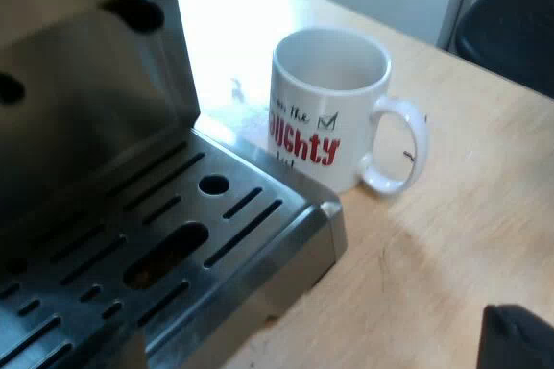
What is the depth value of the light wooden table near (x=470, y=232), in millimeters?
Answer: It's 423 millimeters away.
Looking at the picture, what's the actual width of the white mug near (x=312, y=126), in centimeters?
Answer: I'd estimate 10.3 centimeters.
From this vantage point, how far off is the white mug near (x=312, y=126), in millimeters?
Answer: 382 millimeters.
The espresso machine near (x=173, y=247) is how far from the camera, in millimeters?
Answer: Around 324 millimeters.
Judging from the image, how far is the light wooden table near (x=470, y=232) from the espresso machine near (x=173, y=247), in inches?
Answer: Roughly 8.6 inches.
